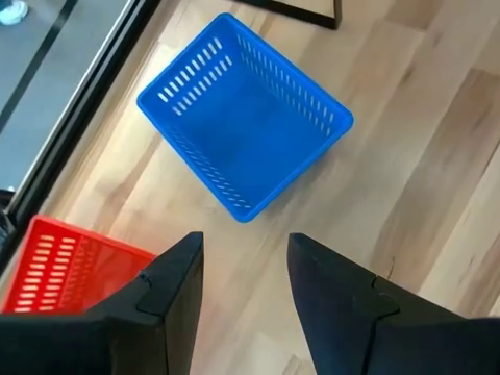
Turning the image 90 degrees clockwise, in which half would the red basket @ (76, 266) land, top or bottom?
top
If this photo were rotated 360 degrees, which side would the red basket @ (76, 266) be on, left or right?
left
